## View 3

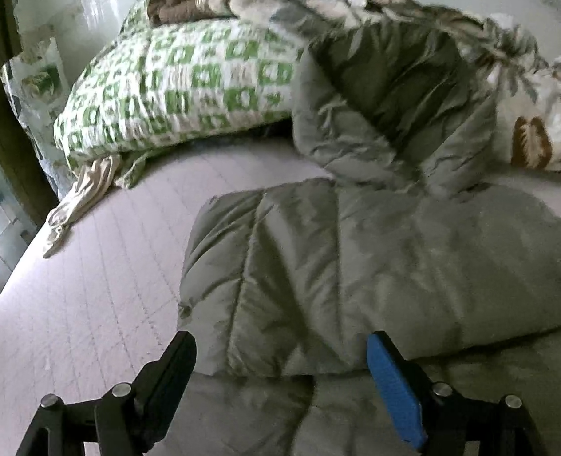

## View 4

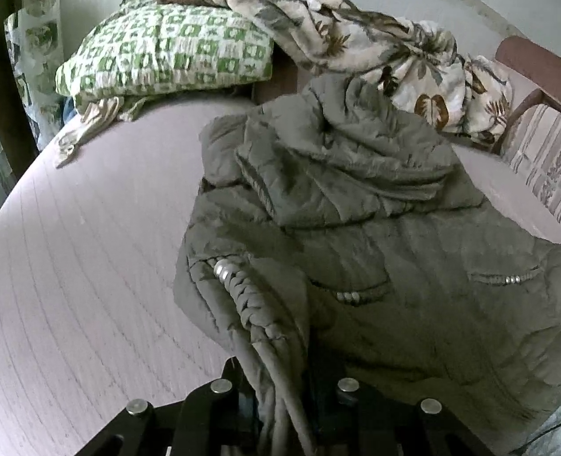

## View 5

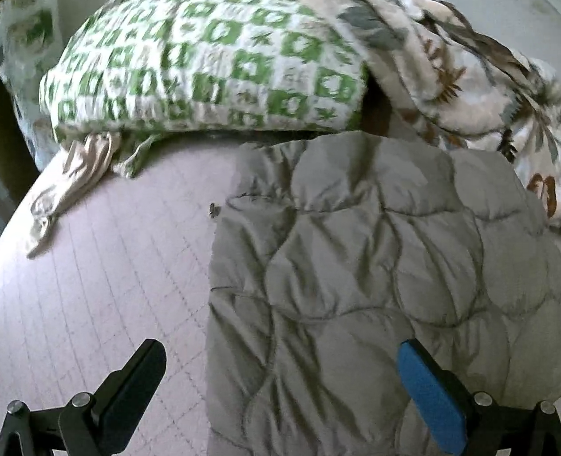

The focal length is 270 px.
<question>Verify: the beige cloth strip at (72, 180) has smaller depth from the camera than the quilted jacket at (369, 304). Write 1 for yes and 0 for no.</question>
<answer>0</answer>
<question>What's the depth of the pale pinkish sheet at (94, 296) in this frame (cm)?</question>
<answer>23.5</answer>
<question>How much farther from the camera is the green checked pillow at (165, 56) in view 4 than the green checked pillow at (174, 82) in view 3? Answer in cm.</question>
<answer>11.6</answer>
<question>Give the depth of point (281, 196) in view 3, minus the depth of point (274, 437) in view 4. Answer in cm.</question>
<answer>18.1</answer>
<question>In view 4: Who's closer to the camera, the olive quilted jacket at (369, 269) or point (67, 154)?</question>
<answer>olive quilted jacket at (369, 269)</answer>
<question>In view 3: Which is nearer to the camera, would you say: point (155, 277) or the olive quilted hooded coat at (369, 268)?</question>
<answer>olive quilted hooded coat at (369, 268)</answer>
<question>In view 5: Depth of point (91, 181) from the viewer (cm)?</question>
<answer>32.9</answer>
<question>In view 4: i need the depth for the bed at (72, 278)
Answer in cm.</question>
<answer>23.7</answer>
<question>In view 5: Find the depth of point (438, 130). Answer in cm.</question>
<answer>33.9</answer>
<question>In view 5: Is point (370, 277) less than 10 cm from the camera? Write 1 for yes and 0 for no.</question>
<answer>0</answer>
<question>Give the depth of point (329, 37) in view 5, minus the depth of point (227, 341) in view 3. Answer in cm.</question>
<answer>11.6</answer>
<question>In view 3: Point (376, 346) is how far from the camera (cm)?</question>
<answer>9.9</answer>
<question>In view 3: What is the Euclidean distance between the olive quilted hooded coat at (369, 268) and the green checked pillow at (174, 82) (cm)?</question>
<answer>35.7</answer>
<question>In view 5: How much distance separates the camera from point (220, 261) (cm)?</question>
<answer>19.7</answer>
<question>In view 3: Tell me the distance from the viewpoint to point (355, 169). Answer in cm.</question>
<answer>30.3</answer>
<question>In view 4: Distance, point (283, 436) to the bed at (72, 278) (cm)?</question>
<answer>29.1</answer>
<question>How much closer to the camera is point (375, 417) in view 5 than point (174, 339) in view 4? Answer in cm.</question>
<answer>8.5</answer>
